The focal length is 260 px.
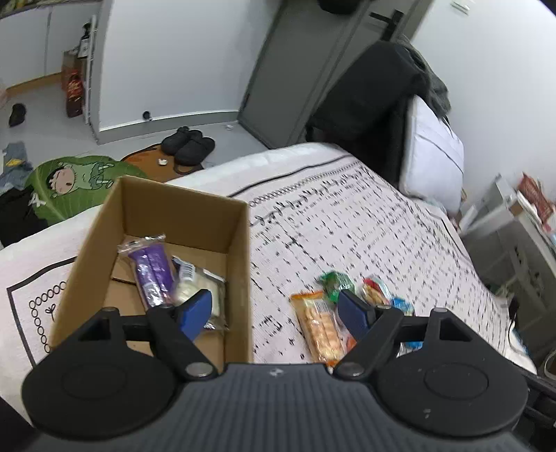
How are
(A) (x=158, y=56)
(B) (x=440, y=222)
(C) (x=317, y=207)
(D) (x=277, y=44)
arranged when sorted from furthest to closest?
(D) (x=277, y=44), (A) (x=158, y=56), (B) (x=440, y=222), (C) (x=317, y=207)

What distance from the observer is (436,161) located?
60.2cm

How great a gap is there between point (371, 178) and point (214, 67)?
3.584ft

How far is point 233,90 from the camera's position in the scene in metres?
1.38

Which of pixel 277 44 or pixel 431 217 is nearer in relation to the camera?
pixel 431 217

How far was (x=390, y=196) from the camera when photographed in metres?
0.57

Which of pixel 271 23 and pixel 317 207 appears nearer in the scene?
pixel 317 207

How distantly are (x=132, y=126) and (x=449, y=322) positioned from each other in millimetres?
1376

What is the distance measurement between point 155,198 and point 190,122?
4.142ft

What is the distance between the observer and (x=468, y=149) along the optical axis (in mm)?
766

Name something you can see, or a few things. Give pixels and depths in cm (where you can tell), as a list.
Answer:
- cardboard box (240, 250)
- purple packet (153, 275): 24.4 cm

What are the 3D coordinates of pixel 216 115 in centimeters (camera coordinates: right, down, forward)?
(-36.1, -70.7, 142.3)

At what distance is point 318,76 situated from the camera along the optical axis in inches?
43.80

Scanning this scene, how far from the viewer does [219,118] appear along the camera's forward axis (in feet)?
4.78

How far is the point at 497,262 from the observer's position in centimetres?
73.3

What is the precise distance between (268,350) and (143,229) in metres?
0.21

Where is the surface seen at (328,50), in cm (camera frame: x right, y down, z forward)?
(25.4, -88.6, 101.5)

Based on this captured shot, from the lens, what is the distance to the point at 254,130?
1.52 meters
